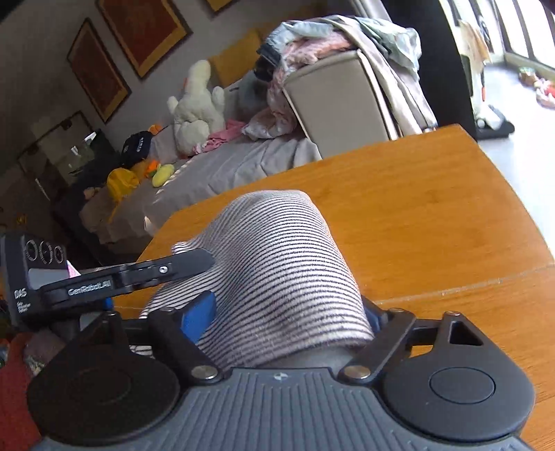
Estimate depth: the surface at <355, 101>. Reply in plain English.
The surface at <355, 101> lies at roughly 590 millimetres from the camera.
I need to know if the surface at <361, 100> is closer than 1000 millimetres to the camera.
Yes
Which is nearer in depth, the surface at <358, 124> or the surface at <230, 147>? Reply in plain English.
Between the surface at <358, 124> and the surface at <230, 147>, the lens is nearest to the surface at <358, 124>.
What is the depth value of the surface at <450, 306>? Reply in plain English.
The camera sees the surface at <450, 306> at a depth of 138 millimetres.
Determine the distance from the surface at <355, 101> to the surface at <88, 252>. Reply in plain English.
Measured in 3D, the distance from the surface at <355, 101> to the surface at <88, 252> is 2606 millimetres.
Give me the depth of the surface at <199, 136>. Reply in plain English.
The surface at <199, 136> has a depth from the camera of 1415 millimetres.
